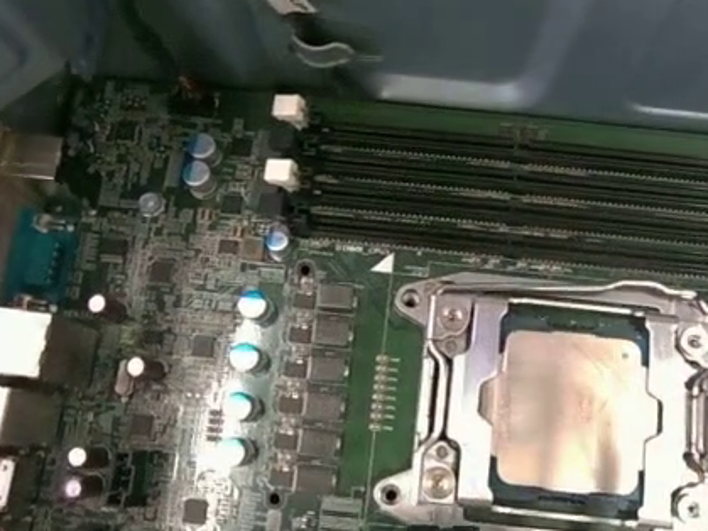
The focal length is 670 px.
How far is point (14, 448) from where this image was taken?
17.9 cm

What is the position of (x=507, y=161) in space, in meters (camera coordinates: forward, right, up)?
(0.205, 0.047, 0.032)

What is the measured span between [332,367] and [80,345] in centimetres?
7.0

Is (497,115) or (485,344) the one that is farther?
(497,115)

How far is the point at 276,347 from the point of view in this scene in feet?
0.644

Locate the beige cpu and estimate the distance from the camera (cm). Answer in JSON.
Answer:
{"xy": [575, 410], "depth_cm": 17.8}

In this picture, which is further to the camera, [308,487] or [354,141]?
[354,141]

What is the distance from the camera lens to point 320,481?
0.589 feet

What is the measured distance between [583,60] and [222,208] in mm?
113

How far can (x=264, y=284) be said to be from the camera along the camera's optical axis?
0.202 m

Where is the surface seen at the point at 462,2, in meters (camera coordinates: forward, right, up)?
(0.170, 0.027, 0.066)

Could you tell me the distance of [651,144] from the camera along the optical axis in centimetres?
20.3

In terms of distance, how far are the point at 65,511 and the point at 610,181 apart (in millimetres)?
184

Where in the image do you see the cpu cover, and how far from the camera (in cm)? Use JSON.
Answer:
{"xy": [440, 376], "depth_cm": 18.7}

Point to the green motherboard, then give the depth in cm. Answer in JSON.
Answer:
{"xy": [136, 207], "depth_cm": 21.0}

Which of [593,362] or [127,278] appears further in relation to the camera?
[127,278]

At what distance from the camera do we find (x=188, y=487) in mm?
188

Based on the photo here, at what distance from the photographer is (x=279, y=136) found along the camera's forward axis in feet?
0.636

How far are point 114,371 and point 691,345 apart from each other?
0.166 meters

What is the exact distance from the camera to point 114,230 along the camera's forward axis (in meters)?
0.209
